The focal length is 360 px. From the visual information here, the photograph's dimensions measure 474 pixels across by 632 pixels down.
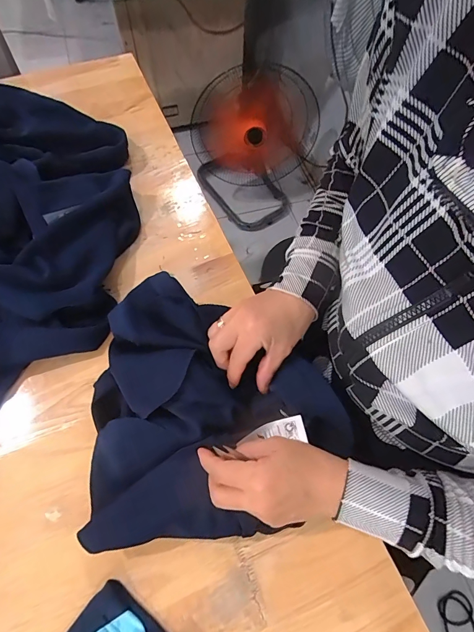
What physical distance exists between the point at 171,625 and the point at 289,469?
0.18 meters

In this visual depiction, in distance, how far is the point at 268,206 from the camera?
1.48 meters

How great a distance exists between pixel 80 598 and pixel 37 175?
0.47m

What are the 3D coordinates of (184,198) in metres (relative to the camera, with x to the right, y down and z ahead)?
(-0.081, -0.180, 0.547)

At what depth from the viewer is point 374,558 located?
1.145 ft

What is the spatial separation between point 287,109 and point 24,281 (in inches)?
46.35

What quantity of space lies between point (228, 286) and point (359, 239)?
0.735 ft

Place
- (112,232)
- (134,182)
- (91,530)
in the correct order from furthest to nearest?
1. (134,182)
2. (112,232)
3. (91,530)

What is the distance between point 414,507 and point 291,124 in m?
1.34

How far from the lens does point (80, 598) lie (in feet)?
1.08

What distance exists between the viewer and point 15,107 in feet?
1.70

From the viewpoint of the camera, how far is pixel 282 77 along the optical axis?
1.18 metres

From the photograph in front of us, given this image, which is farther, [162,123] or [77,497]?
[162,123]

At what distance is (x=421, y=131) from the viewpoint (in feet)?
0.78

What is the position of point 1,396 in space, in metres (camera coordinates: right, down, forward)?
(-0.267, 0.092, 0.405)

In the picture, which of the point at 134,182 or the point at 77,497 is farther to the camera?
the point at 134,182

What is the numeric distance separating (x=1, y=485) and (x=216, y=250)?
370 mm

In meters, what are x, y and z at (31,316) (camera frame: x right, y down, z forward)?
(-0.234, 0.000, 0.406)

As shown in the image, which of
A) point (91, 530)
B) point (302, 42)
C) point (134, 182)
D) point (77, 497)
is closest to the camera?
point (91, 530)

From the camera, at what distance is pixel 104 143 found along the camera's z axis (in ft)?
1.74

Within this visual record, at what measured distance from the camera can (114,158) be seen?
1.785ft

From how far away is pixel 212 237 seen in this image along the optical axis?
0.52 m

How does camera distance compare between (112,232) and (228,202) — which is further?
(228,202)
